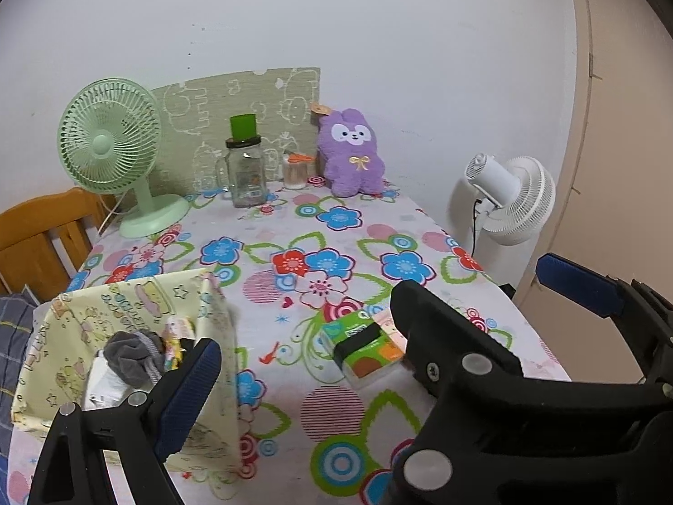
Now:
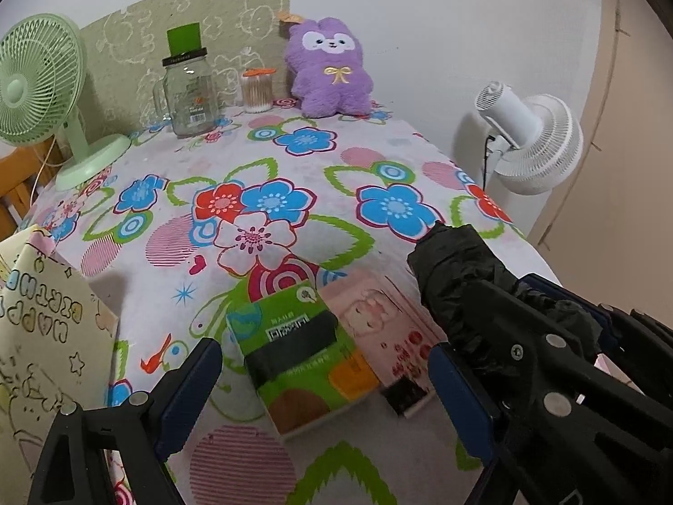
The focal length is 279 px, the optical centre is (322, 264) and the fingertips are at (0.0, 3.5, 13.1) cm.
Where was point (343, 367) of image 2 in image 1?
[386, 347]
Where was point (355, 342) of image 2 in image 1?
[389, 336]
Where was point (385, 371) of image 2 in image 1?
[405, 347]
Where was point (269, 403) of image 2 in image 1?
[351, 364]
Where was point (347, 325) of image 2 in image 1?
[384, 329]
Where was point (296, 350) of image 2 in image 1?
[362, 340]
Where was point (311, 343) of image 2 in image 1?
[369, 337]
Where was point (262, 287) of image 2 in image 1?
[332, 315]
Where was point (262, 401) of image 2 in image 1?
[348, 365]
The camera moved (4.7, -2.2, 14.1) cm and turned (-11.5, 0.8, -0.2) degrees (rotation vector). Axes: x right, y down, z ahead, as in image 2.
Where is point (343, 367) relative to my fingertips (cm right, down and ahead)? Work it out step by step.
Match in image 1: (386, 347)
Lens distortion: small
Corrected for the turn = (386, 347) rotated by (11.5, -0.8, 0.2) degrees = (379, 289)
Shift in y = 289 - 367 = -78 px
Pixels from centre = 289 - 264 = 25 px
Depth = (focal length · move down - pixels from centre · move ahead) / shift = (279 · (-2.2) - 25 · 14.1) / (-78) = (-613.8 - 352.5) / (-78) = -966.3 / (-78) = 12.4 cm
Right of the camera ≈ 1.0 cm
Down from the camera ≈ 4.8 cm
From the fingertips = (right, down, depth) - fingertips = (1.0, 4.8, 12.4) - (0.0, 3.5, 13.1) = (1.0, 1.3, -0.7) cm
Would the fingertips close on that exact spot? maybe
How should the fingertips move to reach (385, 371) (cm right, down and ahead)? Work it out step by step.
Match in image 1: (405, 347)
Lens distortion: small
Corrected for the turn = (405, 347) rotated by (11.5, -0.8, 0.2) degrees = (398, 289)
Shift in y = 289 - 371 = -82 px
Pixels from centre = 289 - 264 = 25 px
Depth = (focal length · move down - pixels from centre · move ahead) / shift = (279 · (-2.2) - 25 · 14.1) / (-82) = (-613.8 - 352.5) / (-82) = -966.3 / (-82) = 11.8 cm
Right of the camera ≈ 2.8 cm
Down from the camera ≈ 4.8 cm
From the fingertips = (right, down, depth) - fingertips = (2.8, 4.8, 11.8) - (0.0, 3.5, 13.1) = (2.8, 1.3, -1.3) cm
Would the fingertips close on that exact spot? maybe
